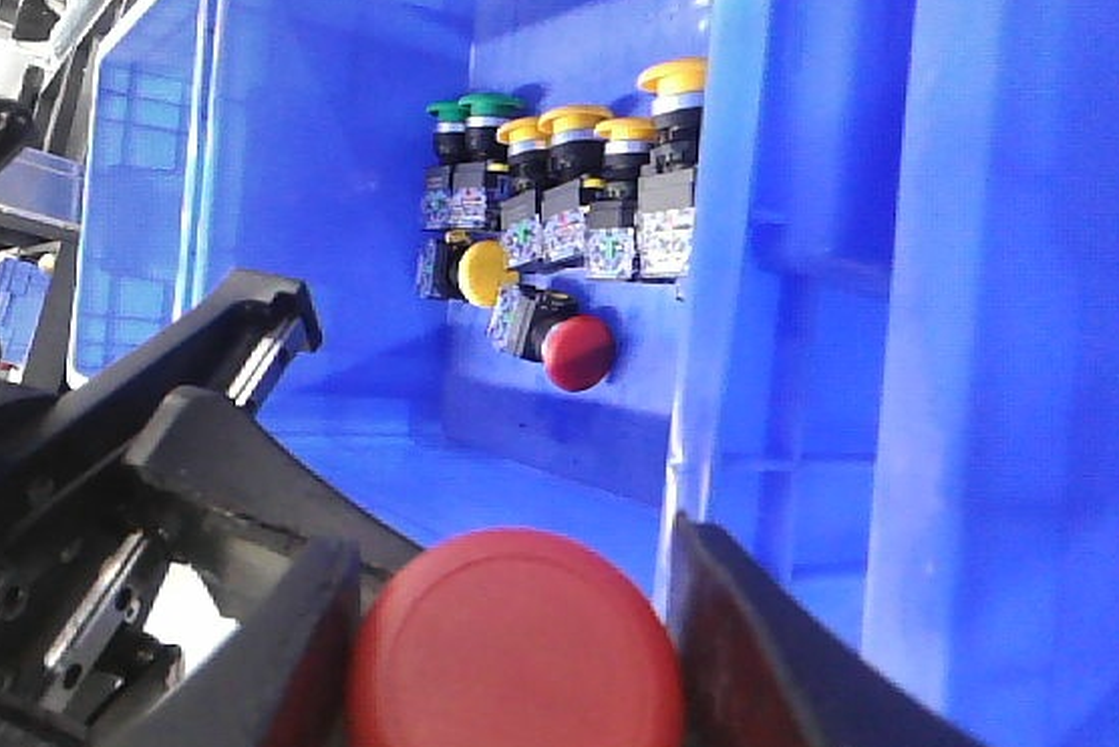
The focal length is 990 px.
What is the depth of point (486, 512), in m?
0.47
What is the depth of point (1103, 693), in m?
0.17
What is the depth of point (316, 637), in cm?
9.0
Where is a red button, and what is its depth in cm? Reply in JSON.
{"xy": [518, 685], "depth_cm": 9.8}
